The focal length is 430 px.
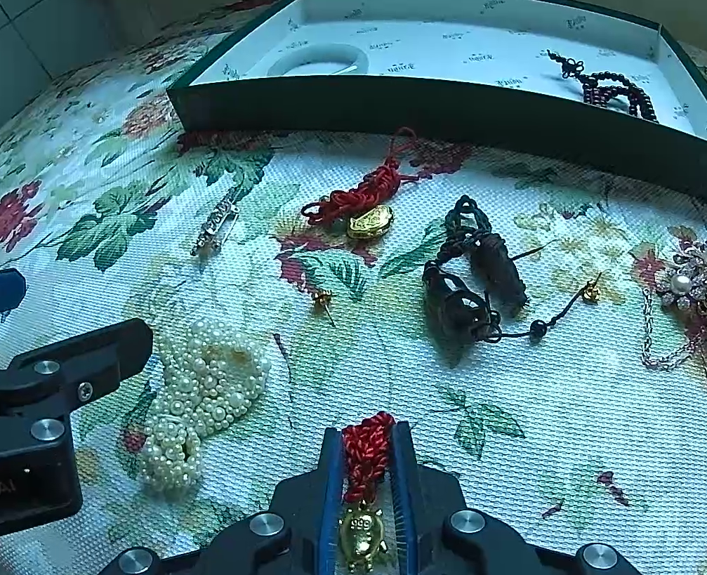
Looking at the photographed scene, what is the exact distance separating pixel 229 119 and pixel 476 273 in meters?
0.174

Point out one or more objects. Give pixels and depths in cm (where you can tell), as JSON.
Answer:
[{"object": "slim silver brooch", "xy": [215, 225], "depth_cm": 18.7}, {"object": "chain", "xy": [706, 284]}, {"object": "pearl strand", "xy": [200, 397]}, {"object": "floral cloth", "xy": [643, 496], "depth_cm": 10.0}, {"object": "black beaded pendant", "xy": [468, 284]}, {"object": "red knotted charm", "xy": [366, 453], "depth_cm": 11.6}]

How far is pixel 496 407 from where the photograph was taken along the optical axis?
127 mm

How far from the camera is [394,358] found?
14.3cm

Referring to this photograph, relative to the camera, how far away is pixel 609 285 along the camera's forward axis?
0.148 m

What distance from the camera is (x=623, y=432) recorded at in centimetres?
11.4

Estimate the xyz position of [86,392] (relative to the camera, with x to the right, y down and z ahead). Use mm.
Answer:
(-70, 25, 94)

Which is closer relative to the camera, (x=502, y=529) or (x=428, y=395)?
(x=502, y=529)

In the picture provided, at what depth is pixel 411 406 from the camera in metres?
0.132

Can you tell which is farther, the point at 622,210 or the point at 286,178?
the point at 286,178

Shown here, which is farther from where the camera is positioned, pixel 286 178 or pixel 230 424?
pixel 286 178

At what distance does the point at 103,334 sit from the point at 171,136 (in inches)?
7.75

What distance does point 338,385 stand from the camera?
5.50 inches

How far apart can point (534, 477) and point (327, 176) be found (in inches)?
6.23

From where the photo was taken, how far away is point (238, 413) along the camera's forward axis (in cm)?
13.6

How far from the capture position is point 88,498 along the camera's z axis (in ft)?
0.407

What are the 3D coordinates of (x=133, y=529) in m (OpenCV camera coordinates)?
(-0.077, 0.080, 0.117)

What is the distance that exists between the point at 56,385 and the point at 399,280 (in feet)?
0.396
